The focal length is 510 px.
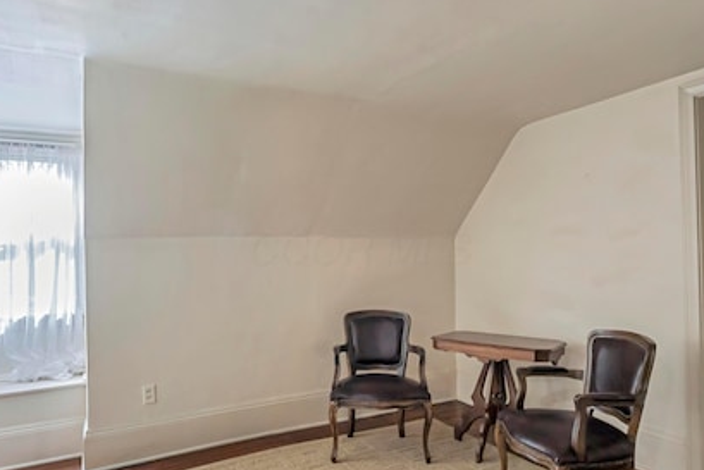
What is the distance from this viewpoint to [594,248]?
325cm

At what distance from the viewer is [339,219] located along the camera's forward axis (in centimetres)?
388

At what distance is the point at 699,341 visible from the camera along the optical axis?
2.70 metres

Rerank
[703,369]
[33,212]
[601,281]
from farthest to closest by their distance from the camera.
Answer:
[33,212] > [601,281] > [703,369]

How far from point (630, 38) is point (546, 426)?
1848 millimetres

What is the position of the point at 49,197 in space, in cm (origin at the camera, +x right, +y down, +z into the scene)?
(-224, -28, 384)

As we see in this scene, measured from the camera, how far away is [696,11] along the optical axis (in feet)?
6.85

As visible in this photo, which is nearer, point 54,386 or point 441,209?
point 54,386

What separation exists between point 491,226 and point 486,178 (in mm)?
388

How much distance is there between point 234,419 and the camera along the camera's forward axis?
3.53 meters

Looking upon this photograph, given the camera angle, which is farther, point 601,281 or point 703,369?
point 601,281

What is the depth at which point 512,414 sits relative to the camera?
8.50 feet

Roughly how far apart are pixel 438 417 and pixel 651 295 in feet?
5.98

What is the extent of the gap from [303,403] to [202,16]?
2746mm

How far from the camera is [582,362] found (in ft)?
10.9

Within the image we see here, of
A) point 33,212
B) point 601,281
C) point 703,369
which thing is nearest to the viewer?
point 703,369

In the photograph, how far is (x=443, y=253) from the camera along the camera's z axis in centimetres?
444

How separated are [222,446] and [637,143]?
3251 mm

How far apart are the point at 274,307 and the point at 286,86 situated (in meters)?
1.59

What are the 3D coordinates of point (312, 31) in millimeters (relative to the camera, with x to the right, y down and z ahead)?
(-170, -875, 2240)

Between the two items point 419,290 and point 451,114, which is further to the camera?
point 419,290

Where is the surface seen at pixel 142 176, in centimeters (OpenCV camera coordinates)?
(-125, -34, 308)

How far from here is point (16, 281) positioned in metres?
3.71
